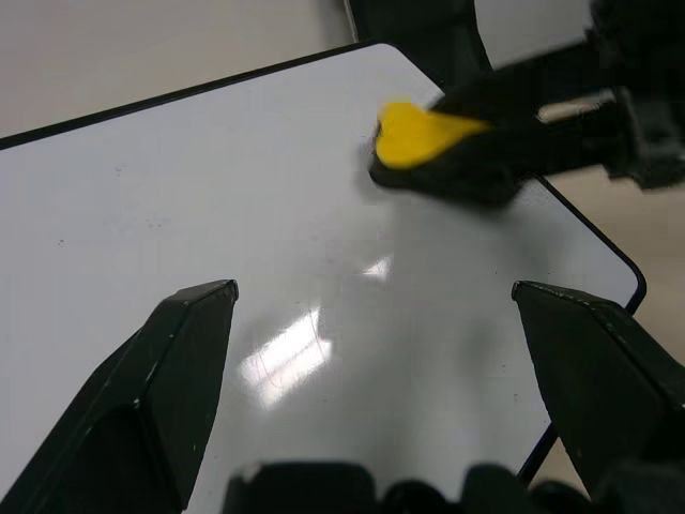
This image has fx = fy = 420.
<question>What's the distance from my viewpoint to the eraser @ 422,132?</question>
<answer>~17.7 cm.</answer>
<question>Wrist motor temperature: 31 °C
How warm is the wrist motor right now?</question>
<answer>The wrist motor is at 31 °C.</answer>
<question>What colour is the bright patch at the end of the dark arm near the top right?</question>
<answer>It is yellow.</answer>
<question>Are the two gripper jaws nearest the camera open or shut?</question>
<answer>Wide open</answer>
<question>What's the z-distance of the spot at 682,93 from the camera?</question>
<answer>~12.8 cm.</answer>
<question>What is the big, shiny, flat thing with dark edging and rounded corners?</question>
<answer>It looks like a tabletop with a glossy, whiteboard-like surface.</answer>
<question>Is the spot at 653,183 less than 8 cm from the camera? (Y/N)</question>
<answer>N.</answer>
